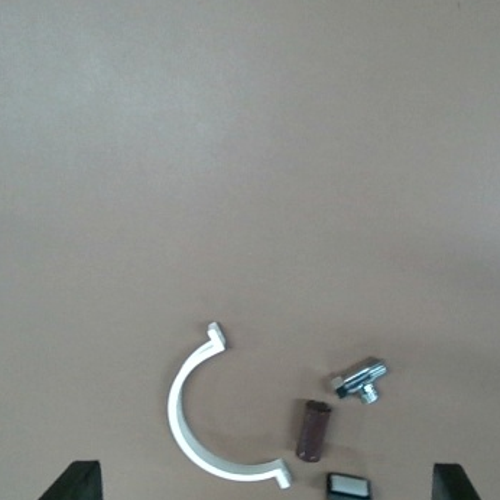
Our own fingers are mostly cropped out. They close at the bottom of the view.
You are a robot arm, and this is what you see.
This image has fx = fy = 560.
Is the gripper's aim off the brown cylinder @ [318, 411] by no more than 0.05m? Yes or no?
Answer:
No
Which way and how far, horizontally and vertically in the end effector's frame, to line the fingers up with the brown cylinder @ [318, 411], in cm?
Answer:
Right 2.7cm, down 11.2cm
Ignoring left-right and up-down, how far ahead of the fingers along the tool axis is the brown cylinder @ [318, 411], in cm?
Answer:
About 42.7cm
